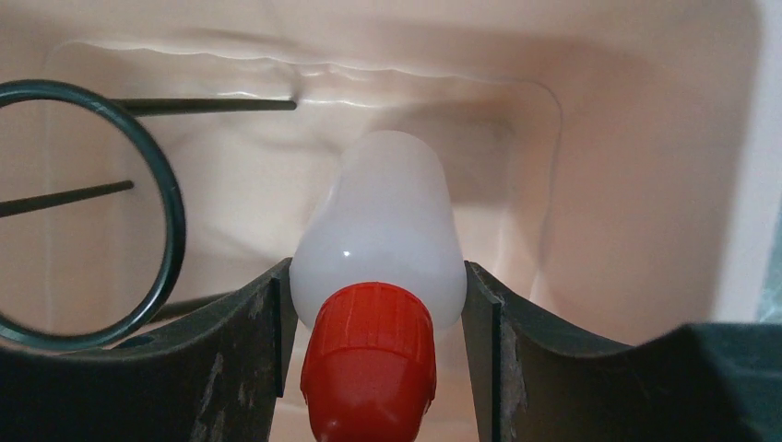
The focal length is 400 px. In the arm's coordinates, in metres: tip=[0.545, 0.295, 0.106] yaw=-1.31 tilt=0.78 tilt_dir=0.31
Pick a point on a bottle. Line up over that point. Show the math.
Bottle: pixel (378, 278)
Spot straight below the gripper: (382, 269)
Error right in the picture ≈ 0.002 m
Error up in the picture ≈ 0.006 m (measured in the arm's xy plane; from this camera angle, the point appears below the landing spot)
Picture right, in the arm's axes = (cos(yaw), sin(yaw)) = (cos(-1.31), sin(-1.31)) = (0.258, -0.966)
Picture up, in the arm's axes = (-sin(yaw), cos(yaw)) = (0.966, 0.258)
Move = error right * picture right + error up * picture up = 0.002 * (0.258, -0.966) + 0.006 * (0.966, 0.258) = (0.006, 0.000) m
Target = tip + move = (0.545, 0.295) + (0.006, 0.000) = (0.551, 0.295) m
Distance to move = sqrt(0.006^2 + 0.000^2) = 0.006 m
Lined up already (within 0.02 m)? 0.006 < 0.02, so yes
